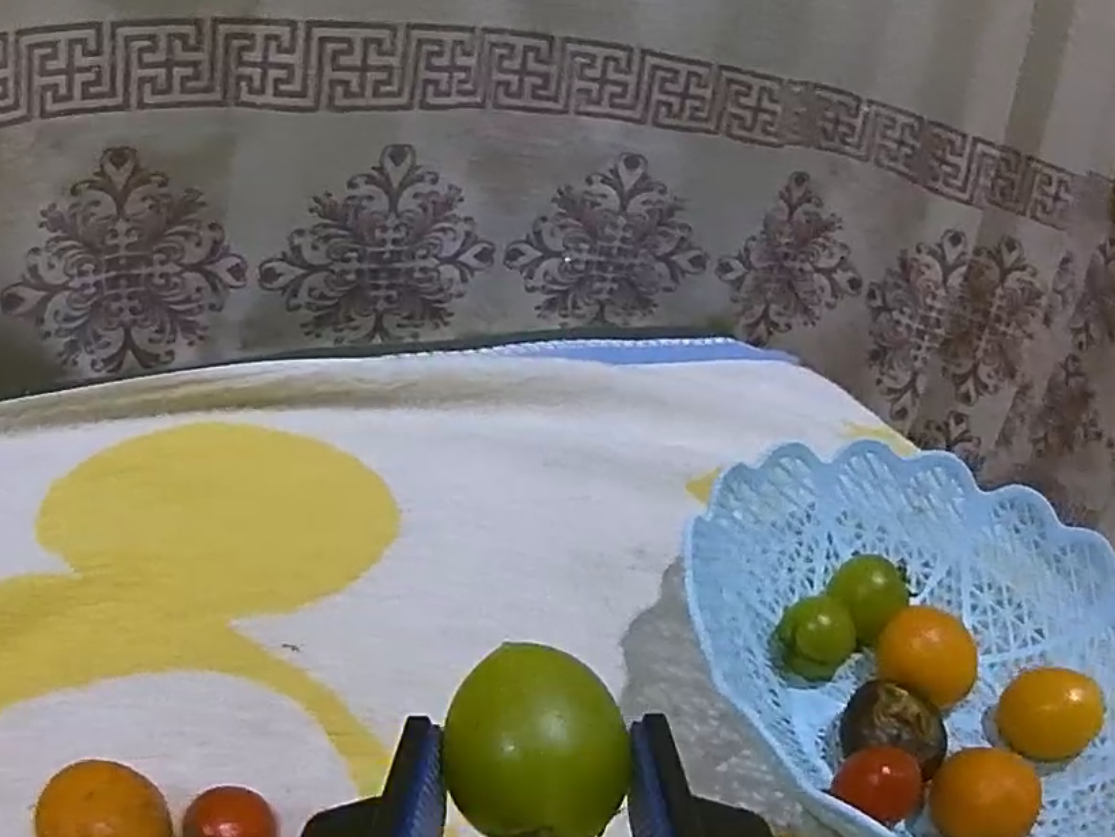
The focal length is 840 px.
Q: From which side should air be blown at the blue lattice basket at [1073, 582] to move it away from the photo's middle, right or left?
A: left
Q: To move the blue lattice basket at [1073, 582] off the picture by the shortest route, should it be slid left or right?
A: right
